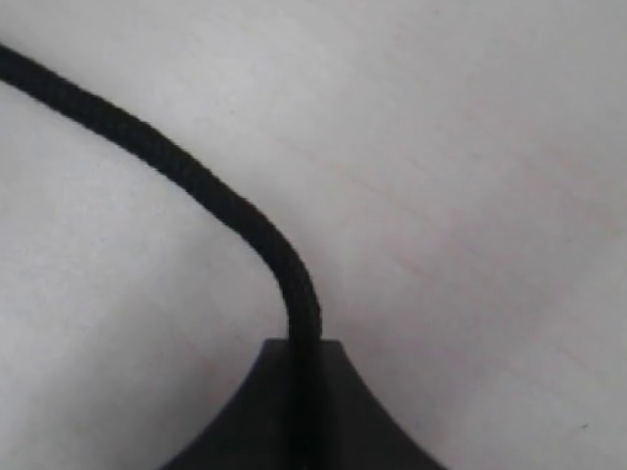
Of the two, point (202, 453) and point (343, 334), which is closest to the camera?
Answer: Point (202, 453).
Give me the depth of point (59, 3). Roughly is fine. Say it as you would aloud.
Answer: Thirteen centimetres.
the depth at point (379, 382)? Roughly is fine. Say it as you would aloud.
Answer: Fourteen centimetres.
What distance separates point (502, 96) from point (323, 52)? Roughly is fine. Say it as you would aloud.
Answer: Four centimetres.
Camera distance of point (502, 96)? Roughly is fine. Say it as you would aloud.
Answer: Fourteen centimetres.
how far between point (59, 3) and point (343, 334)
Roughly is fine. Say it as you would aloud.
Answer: Nine centimetres.
